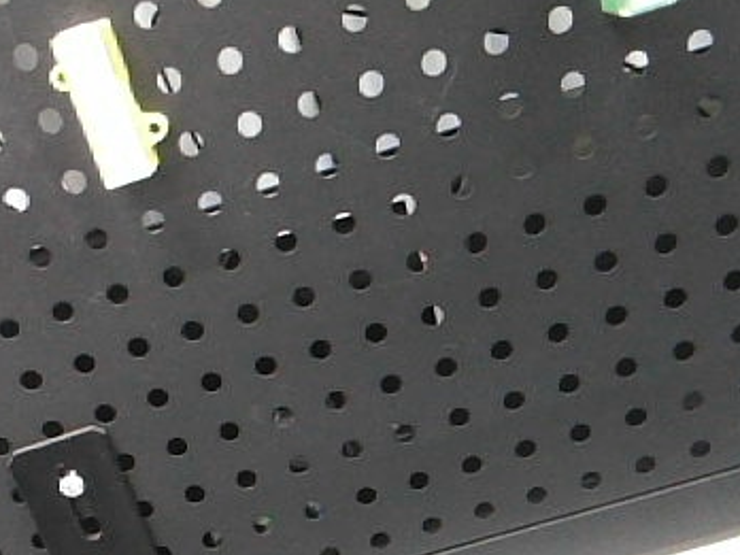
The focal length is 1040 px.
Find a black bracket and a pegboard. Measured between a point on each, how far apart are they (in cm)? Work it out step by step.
Black bracket: pixel (69, 479), depth ≈ 29.5 cm
Pegboard: pixel (485, 260), depth ≈ 27.4 cm
Difference in the image plane ≈ 12.7 cm
Depth difference = 29.5 - 27.4 = 2.1 cm
Total distance = sqrt(difference in the image plane^2 + depth difference^2) = sqrt(12.7^2 + 2.1^2) = 12.9 cm
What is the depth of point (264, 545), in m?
0.306
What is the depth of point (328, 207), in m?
0.268
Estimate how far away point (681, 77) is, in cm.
25.9
